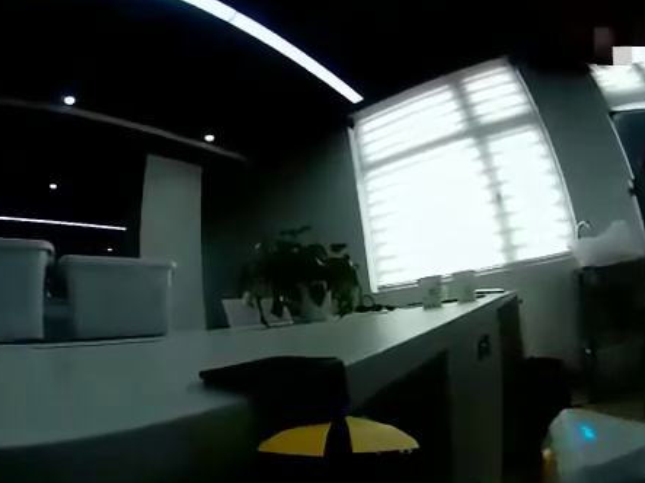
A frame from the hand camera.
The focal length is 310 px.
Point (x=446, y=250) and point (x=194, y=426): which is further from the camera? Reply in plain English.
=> Looks like point (x=446, y=250).
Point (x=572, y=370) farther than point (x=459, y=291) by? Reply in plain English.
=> My estimate is 0.65 m.
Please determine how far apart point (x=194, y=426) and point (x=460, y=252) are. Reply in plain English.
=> It comes to 2.39 m.
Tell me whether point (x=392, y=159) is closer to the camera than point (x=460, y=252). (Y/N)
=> N
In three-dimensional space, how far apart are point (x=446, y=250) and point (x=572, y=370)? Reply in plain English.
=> I get 1.36 m.
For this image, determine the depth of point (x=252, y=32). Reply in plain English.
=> Roughly 1.75 m.
